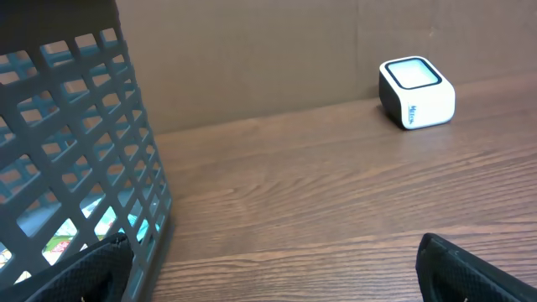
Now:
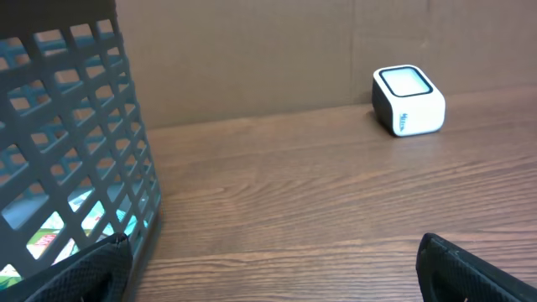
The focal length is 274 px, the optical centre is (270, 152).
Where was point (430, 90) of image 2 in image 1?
[438, 80]
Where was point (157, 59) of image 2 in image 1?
[162, 64]
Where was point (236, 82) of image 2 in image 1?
[241, 83]
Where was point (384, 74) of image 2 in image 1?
[391, 66]
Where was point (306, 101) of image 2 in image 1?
[313, 99]
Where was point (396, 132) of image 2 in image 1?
[405, 126]
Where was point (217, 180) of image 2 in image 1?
[227, 182]
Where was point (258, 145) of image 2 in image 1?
[266, 145]
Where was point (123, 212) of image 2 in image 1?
[135, 217]
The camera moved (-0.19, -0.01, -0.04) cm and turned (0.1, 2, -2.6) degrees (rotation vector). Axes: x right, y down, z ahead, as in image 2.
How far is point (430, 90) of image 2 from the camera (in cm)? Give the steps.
Match in image 1: (438, 80)
Lens distortion: small
Corrected for the turn = (438, 80) rotated by (-0.1, -2, 2.6) degrees = (428, 89)
Shift in x = 428 - 430 = -2 px, too small to triangulate
Depth ≈ 46.3 cm
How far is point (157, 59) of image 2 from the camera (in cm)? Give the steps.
Match in image 1: (162, 64)
Lens distortion: small
Corrected for the turn = (162, 64) rotated by (-0.1, -2, 2.6) degrees = (155, 58)
Shift in x = 155 - 157 = -2 px, too small to triangulate
Depth ≈ 58.4 cm
